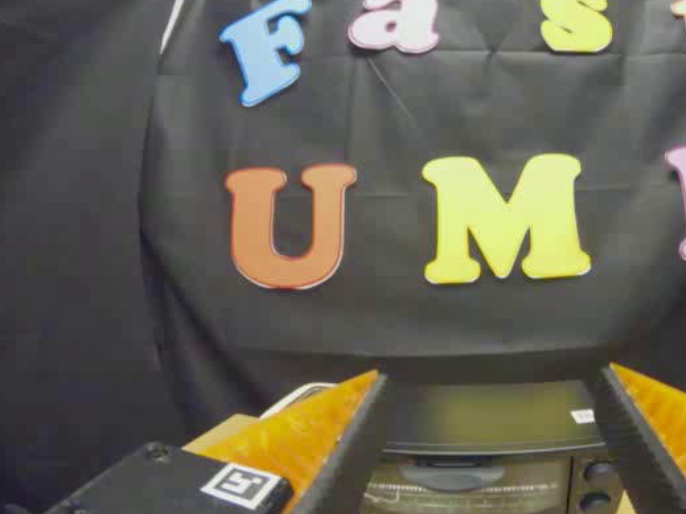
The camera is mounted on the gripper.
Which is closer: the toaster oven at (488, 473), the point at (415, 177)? the toaster oven at (488, 473)
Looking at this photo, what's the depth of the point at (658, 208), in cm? 72.1 cm
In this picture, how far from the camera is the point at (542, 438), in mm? 407 mm
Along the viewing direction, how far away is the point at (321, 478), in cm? 9.0 cm
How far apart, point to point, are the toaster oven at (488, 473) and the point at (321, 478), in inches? 15.0 in
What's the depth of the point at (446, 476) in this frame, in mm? 384 mm
